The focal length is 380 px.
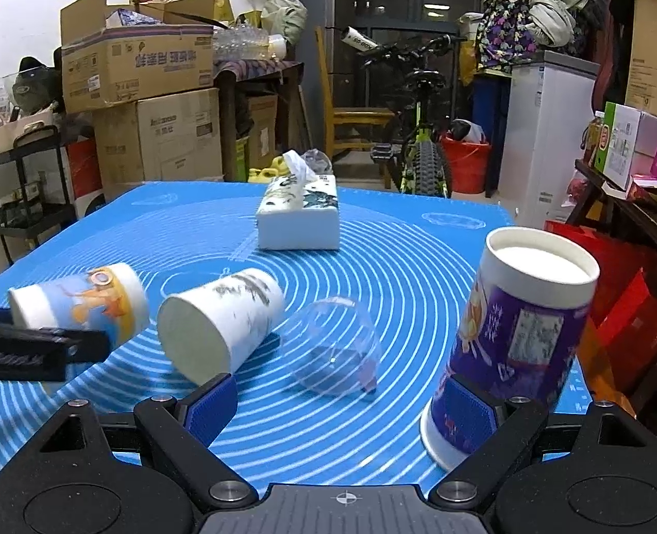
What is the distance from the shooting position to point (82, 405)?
0.250 ft

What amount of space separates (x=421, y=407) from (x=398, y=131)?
1.565 m

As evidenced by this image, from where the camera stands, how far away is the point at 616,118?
0.746 meters

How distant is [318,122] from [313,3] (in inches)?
31.46

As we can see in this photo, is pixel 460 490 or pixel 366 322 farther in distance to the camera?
pixel 366 322

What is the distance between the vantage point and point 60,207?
41.14 inches

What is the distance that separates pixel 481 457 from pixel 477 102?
2.393 m

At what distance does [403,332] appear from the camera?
30.0cm

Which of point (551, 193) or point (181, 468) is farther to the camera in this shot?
point (551, 193)

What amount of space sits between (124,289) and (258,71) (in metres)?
1.411

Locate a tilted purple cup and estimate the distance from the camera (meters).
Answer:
(517, 340), 0.144 meters

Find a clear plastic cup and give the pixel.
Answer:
(334, 348)

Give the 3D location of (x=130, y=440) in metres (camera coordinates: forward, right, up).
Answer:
(0.080, -0.050, -0.042)

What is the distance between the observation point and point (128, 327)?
0.216m

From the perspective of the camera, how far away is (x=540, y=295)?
13.4cm

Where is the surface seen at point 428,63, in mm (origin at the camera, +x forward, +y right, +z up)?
(1356, 388, 822)

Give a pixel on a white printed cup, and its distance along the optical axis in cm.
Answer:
(223, 320), 22.8 cm

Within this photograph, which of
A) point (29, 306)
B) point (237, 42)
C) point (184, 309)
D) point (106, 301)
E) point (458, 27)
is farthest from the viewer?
point (458, 27)

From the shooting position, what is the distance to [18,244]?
3.536 ft

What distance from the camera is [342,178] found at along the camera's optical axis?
2.247m
